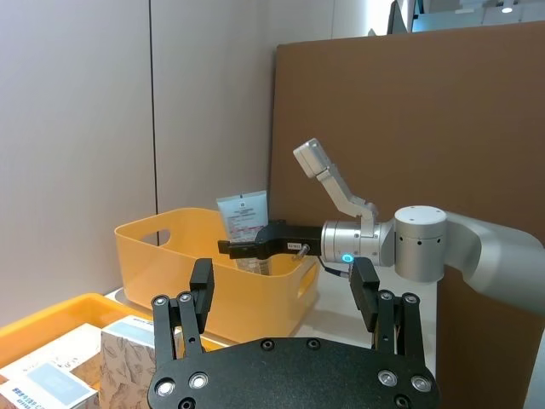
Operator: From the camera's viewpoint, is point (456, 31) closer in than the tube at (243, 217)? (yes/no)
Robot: No.
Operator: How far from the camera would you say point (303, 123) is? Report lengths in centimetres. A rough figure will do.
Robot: 93 cm.
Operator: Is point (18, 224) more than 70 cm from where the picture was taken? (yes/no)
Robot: No.
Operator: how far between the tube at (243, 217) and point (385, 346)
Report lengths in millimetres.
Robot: 383 mm.
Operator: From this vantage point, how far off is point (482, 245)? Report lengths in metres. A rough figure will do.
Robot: 0.36 m.
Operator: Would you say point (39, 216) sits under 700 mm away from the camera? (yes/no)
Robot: Yes.
